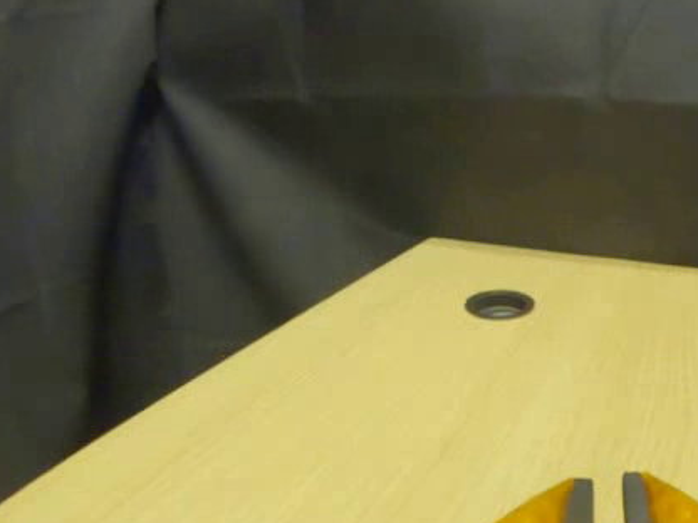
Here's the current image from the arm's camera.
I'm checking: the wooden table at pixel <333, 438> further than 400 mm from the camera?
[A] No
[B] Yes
A
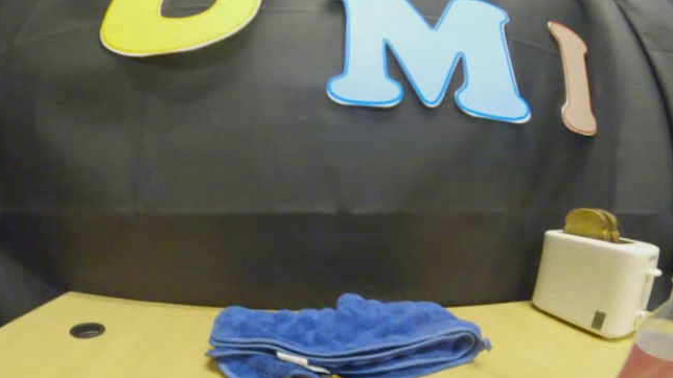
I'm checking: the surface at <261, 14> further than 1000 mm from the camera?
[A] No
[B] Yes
A
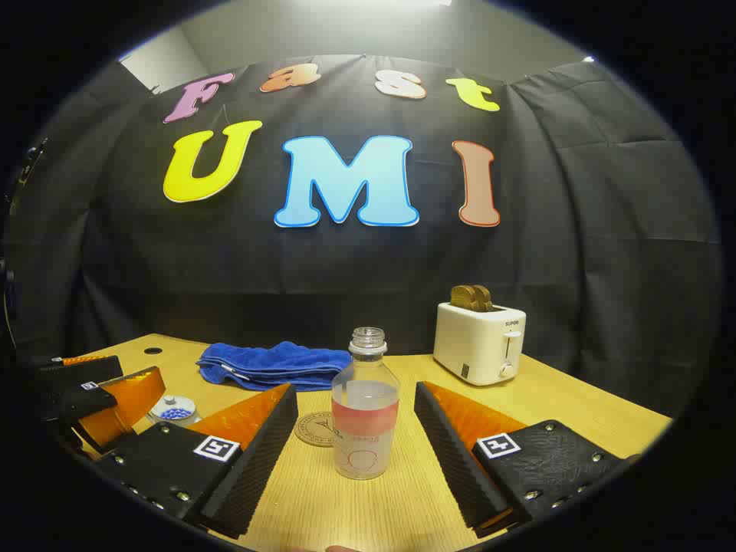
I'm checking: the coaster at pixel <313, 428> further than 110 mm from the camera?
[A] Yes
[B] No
A
